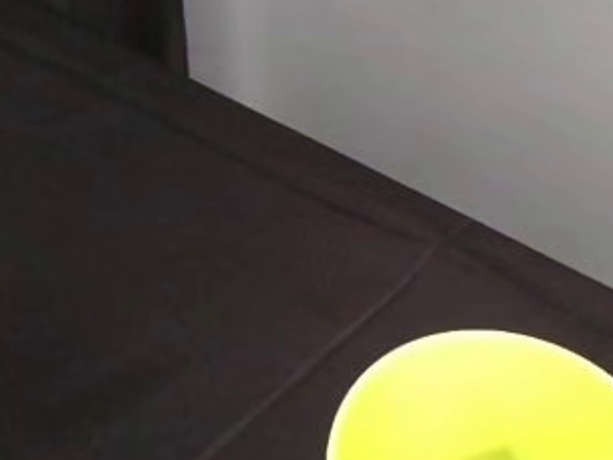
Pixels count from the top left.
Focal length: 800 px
The distance from the camera to the surface at <456, 178> is 32.7 in.
Between the surface at <59, 19> and the surface at <180, 352>, the more distant from the lens is the surface at <59, 19>.
Ranking the surface at <609, 132> and the surface at <365, 293> by depth, the farther comes out as the surface at <609, 132>.
Along the camera's viewing axis, the surface at <103, 436> is 13.9 in out.
Relative to the camera, the surface at <539, 458> sits at a depth of 6.2 in.
Measured in 3D, the distance from the surface at <539, 458> to the surface at <365, 293> is 10.7 in.
The distance of the surface at <180, 352> from the surface at <59, 19> is about 15.6 in.
